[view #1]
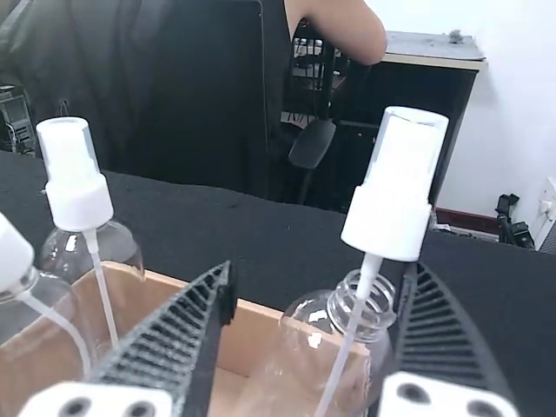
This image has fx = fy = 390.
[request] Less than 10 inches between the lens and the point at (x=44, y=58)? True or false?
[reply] false
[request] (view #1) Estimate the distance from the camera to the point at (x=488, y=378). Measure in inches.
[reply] 3.1 inches
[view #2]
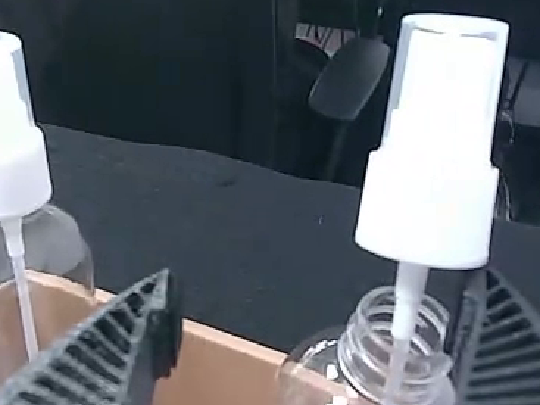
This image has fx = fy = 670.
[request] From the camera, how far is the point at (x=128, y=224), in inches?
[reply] 12.3 inches
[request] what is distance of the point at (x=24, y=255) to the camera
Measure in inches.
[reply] 6.6 inches
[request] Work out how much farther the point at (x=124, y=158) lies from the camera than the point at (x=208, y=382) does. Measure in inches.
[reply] 5.8 inches
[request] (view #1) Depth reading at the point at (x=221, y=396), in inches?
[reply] 8.0 inches
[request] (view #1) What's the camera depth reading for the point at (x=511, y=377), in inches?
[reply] 8.3 inches
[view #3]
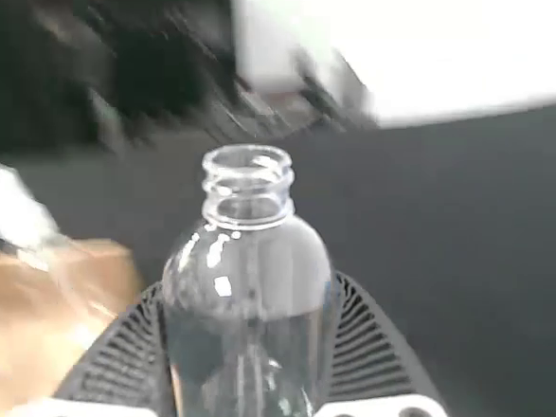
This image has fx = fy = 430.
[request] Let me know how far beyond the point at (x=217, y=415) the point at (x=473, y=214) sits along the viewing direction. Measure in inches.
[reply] 10.7 inches
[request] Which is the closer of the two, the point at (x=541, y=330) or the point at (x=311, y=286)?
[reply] the point at (x=311, y=286)
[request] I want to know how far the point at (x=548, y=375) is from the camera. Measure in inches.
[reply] 10.9 inches
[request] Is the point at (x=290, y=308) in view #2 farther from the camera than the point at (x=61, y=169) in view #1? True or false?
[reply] true
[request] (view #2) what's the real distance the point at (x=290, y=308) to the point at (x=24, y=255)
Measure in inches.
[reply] 5.1 inches
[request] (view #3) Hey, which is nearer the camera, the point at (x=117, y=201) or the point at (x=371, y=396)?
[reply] the point at (x=371, y=396)
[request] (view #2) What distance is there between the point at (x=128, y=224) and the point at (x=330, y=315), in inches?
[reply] 4.2 inches
